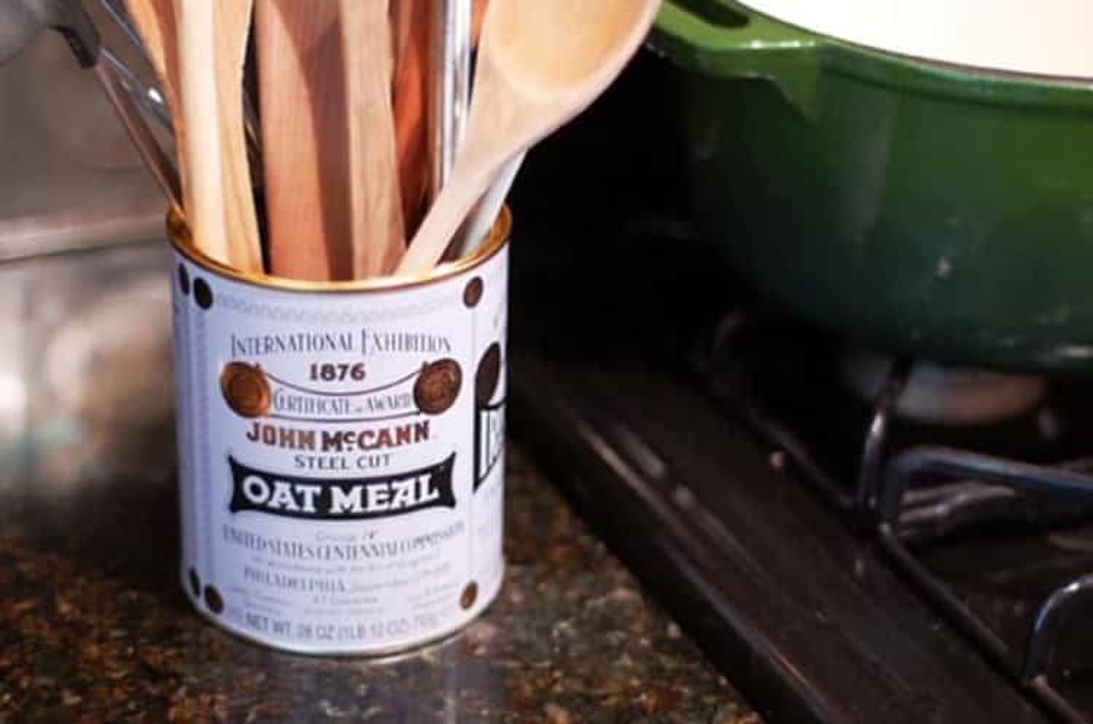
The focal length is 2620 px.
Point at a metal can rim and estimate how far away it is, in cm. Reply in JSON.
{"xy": [341, 287], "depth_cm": 78.6}
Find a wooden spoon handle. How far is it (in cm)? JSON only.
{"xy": [448, 214], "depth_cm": 79.6}
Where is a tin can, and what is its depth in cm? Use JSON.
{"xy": [340, 452], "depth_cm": 80.9}
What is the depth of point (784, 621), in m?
0.863
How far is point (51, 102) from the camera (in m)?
1.050
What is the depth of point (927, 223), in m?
0.868
